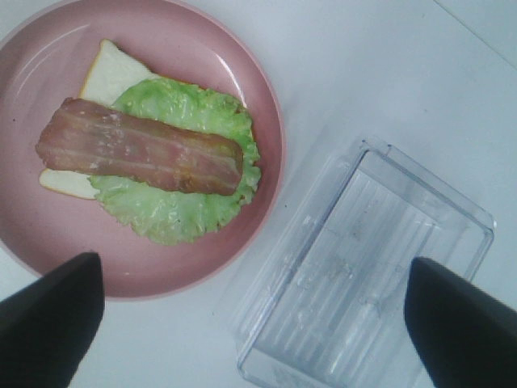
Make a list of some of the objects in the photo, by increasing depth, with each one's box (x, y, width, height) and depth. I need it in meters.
- bacon slice: [36, 99, 206, 96]; 0.259 m
- white bread slice: [39, 39, 117, 161]; 0.270 m
- pink plate: [0, 0, 284, 297]; 0.272 m
- green lettuce leaf: [90, 77, 171, 168]; 0.279 m
- clear plastic container: [233, 140, 261, 248]; 0.343 m

